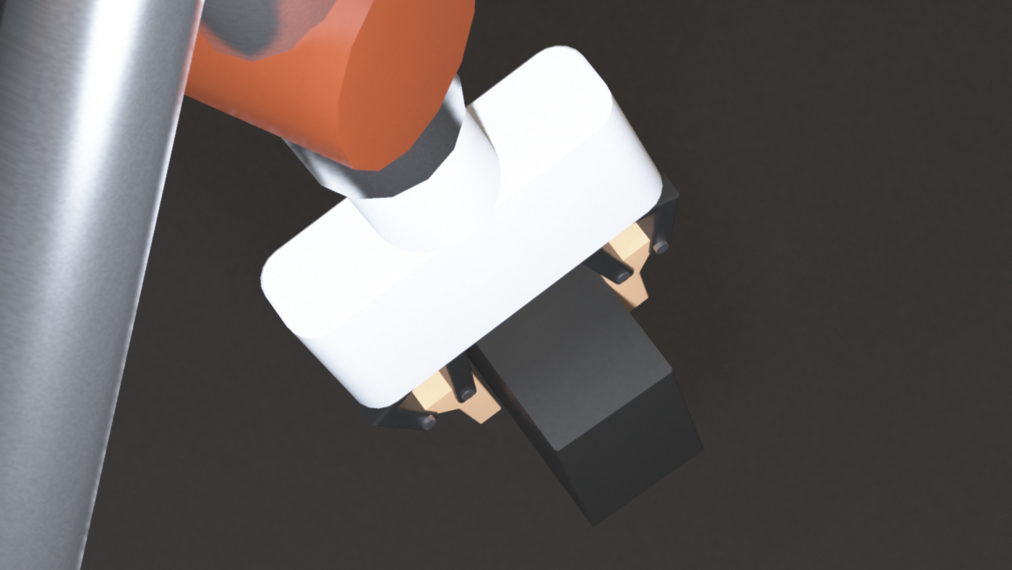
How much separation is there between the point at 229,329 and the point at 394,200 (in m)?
0.713

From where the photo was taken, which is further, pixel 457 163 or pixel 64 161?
pixel 457 163

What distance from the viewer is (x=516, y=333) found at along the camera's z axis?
3.559ft

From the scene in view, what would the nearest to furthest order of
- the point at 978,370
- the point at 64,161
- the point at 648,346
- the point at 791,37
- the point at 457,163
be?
the point at 64,161
the point at 457,163
the point at 648,346
the point at 978,370
the point at 791,37

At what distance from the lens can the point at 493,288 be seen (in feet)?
3.378

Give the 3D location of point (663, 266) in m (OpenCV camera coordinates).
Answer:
(0.079, -0.009, 1.763)

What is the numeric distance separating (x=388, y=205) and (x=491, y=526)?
61.2 cm

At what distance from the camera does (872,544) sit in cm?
158.6

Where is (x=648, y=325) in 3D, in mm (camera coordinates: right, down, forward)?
(69, 20, 1714)

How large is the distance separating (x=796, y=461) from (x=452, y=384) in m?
0.583

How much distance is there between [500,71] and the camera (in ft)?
6.267

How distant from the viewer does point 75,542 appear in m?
0.834

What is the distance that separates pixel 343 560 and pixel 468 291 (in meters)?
0.515

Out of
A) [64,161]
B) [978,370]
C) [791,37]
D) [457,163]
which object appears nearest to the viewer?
[64,161]

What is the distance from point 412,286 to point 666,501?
23.89 inches

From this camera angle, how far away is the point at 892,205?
6.058ft

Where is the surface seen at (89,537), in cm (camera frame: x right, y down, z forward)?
(-17.9, 10.8, 150.9)

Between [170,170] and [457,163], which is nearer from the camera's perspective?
[457,163]

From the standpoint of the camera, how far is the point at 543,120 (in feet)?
3.276

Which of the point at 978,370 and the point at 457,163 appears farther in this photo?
the point at 978,370

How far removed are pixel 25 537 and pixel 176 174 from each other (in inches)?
37.79

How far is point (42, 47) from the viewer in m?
0.773

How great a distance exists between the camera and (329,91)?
85.6 centimetres
